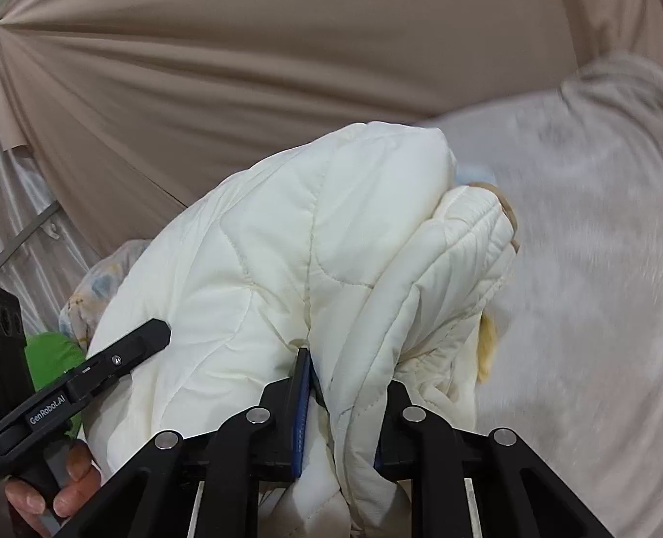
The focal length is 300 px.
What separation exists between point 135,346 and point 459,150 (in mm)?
480

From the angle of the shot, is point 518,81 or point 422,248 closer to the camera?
point 422,248

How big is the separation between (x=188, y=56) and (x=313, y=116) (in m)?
0.28

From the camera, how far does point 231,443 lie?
6.4 centimetres

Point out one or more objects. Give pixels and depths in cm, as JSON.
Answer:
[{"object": "ribbed cuff", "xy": [470, 239], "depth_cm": 10.7}]

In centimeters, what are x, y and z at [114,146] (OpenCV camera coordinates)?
(-54.9, -32.1, 57.4)

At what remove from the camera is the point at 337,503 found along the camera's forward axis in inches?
2.85

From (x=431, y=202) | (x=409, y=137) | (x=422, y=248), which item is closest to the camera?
(x=422, y=248)

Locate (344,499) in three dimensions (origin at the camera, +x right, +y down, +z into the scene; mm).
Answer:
(4, 72, 74)

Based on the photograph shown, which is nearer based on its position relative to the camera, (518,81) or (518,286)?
(518,286)

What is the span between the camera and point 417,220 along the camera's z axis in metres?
0.12

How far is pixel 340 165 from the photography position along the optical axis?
5.61 inches

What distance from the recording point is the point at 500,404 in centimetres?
19.2

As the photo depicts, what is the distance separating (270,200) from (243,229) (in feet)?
0.06

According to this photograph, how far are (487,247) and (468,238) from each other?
0.01 metres

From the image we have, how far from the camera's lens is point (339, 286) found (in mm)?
112

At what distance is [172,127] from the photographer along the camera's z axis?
0.54 meters

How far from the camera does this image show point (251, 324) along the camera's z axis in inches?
4.95
